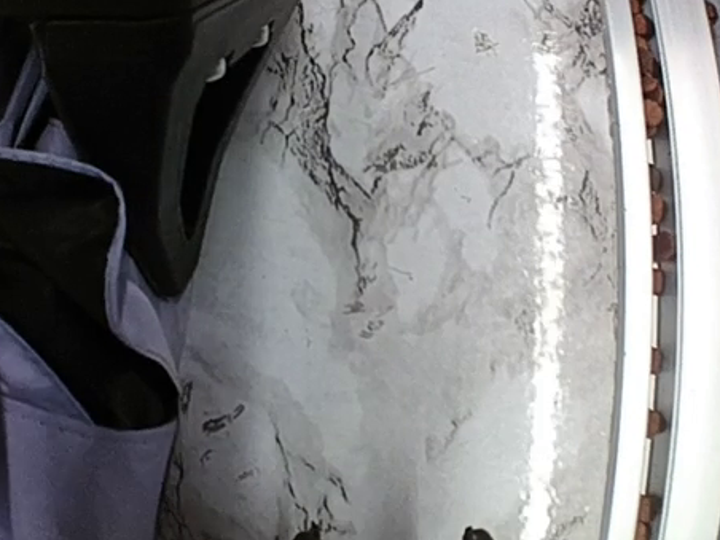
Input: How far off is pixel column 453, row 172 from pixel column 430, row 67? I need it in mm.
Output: 30 millimeters
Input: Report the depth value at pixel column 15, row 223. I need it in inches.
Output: 3 inches
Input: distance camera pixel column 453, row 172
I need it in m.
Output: 0.13 meters
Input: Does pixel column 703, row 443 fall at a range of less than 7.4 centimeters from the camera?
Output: no
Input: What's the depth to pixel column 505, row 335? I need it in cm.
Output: 13 centimeters
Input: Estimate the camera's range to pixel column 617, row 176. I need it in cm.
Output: 13 centimeters
